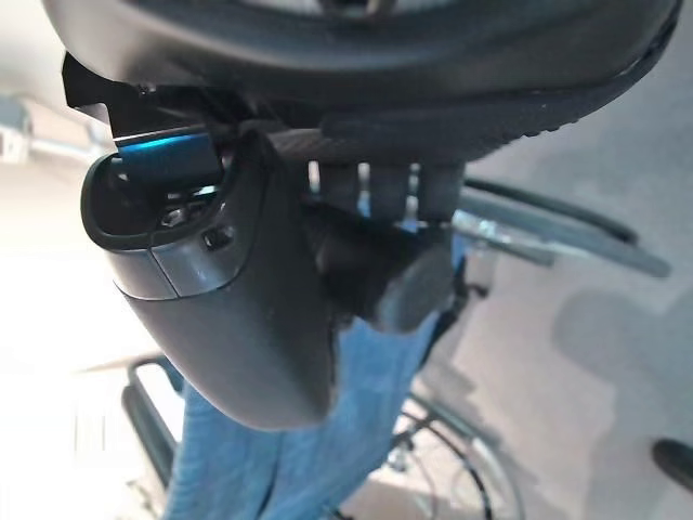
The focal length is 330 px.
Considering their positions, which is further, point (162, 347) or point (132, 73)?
point (162, 347)

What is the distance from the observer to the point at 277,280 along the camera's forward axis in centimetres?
6.9

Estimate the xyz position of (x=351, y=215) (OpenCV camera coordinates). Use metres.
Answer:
(0.002, -0.019, 0.111)

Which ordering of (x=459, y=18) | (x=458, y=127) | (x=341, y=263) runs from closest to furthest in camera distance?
(x=459, y=18) → (x=458, y=127) → (x=341, y=263)

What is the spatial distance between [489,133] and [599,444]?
0.883 metres

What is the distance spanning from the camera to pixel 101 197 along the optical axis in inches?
2.33

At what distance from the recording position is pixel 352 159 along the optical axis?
3.33 inches

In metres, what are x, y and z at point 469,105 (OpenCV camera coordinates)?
(0.022, -0.029, 0.058)

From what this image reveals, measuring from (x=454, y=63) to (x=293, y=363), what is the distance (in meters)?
0.069

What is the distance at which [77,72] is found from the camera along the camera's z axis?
0.189 feet

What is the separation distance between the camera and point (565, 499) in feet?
2.339

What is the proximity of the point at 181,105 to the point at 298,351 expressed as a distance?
2.22 inches

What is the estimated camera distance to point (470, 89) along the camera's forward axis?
0.054m

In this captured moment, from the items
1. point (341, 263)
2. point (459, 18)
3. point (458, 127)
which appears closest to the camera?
point (459, 18)

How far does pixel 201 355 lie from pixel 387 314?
0.047 metres

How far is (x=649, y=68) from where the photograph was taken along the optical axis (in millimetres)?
62

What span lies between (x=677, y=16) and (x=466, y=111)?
43 mm

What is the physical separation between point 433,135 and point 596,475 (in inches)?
36.17

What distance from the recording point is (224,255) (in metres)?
0.059

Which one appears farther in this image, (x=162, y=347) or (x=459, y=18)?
(x=162, y=347)

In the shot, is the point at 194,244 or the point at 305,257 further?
the point at 305,257

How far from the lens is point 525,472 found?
0.769 m

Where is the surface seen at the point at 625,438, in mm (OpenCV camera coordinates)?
(564, 337, 651)
